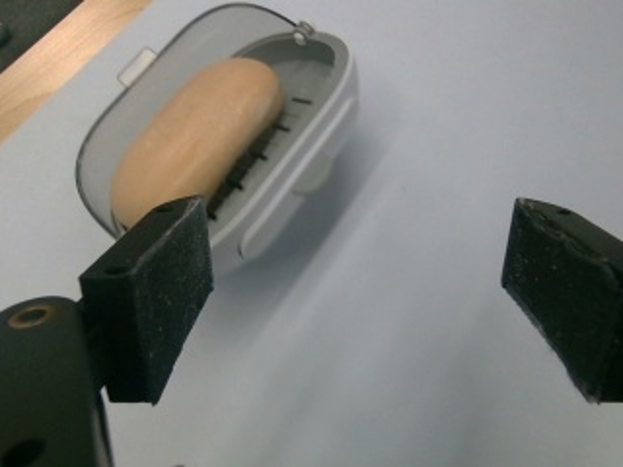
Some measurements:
Input: What's the as-the-crow-flies distance from the tan bread roll @ (195, 133) to the small grey oval dish @ (312, 125) in meters? No need to be exact.
Output: 0.04 m.
Input: What distance is the point at (84, 218) from the camera at in meters? No need to be exact.
Output: 0.23 m.
Input: Is it the tan bread roll @ (195, 133) or the point at (548, 183) that's closer to the camera?
Output: The tan bread roll @ (195, 133).
Input: Tell me the distance between the camera and the small grey oval dish @ (312, 125). In meters, please. No need to be exact.
Output: 0.17 m.
Input: the depth at the point at (618, 362) in meters? No need to be exact.
Output: 0.07 m.
